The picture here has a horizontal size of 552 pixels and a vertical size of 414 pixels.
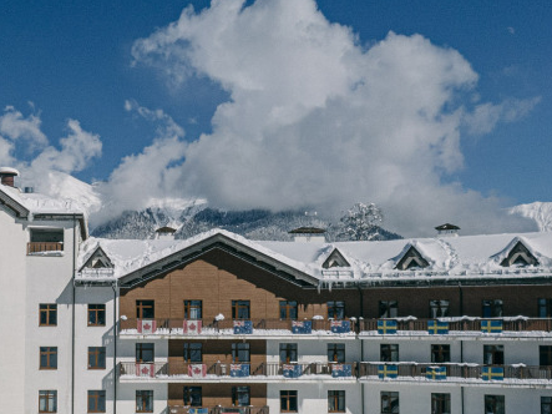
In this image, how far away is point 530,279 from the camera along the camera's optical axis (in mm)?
44949

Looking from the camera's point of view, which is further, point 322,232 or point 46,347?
point 322,232

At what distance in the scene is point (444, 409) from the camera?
149ft

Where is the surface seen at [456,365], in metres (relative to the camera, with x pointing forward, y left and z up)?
(44.56, -9.90, -8.97)

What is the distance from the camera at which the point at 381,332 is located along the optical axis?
4598 cm

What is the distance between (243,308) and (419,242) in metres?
11.1

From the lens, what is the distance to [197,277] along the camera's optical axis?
155ft

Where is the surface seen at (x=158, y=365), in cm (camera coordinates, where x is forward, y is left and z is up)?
(4473, 693, -945)

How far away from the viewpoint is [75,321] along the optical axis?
45.8 metres

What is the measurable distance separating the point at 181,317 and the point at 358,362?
10910mm

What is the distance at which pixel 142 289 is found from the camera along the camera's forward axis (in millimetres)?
46546

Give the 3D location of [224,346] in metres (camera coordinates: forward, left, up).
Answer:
(46.48, 3.11, -8.47)

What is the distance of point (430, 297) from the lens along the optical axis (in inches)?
1835

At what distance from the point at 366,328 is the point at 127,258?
15335 millimetres

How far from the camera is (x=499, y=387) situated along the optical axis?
146 feet

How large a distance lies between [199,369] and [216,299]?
4571mm

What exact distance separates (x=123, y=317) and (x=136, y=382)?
4.01 meters

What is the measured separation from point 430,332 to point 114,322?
18.5 m

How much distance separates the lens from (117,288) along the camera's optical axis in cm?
4614
